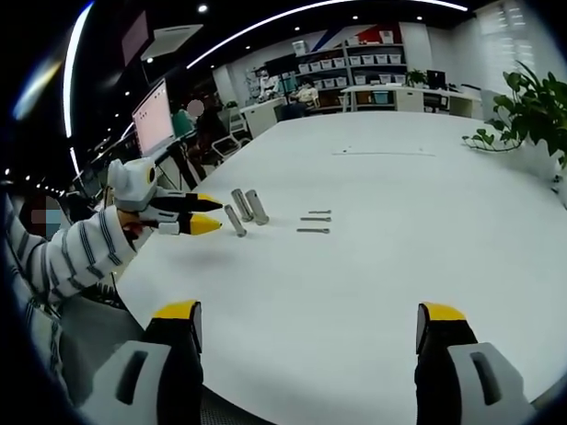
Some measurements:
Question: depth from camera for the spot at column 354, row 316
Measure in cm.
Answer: ~17.9 centimetres

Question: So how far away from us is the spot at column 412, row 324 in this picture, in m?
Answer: ~0.146 metres

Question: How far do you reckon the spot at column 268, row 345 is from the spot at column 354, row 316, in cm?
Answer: ~10.1 centimetres

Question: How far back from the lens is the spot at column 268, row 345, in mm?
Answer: ~180 millimetres

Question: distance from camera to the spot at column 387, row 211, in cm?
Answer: ~28.7 centimetres

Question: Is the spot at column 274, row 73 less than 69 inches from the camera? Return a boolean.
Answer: false

